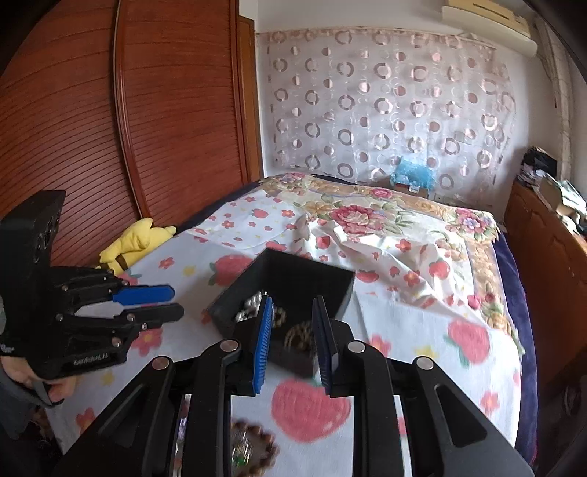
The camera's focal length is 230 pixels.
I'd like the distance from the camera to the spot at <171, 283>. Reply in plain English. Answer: The spot at <171, 283> sits 33.6 cm from the camera.
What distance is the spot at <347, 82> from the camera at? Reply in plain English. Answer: The estimated depth of the spot at <347, 82> from the camera is 148.0 cm.
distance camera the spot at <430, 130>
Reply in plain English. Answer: The spot at <430, 130> has a depth from the camera of 140.5 cm.
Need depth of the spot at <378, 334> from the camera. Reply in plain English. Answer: The spot at <378, 334> is at a depth of 24.8 cm.
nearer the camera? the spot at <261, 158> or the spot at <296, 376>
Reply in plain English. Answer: Out of the spot at <261, 158> and the spot at <296, 376>, closest to the camera is the spot at <296, 376>.
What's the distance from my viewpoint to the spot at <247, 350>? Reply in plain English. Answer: The distance from the camera to the spot at <247, 350> is 7.5 cm.
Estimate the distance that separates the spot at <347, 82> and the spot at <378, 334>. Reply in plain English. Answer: The straight-line distance between the spot at <347, 82> and the spot at <378, 334> is 196.8 cm.
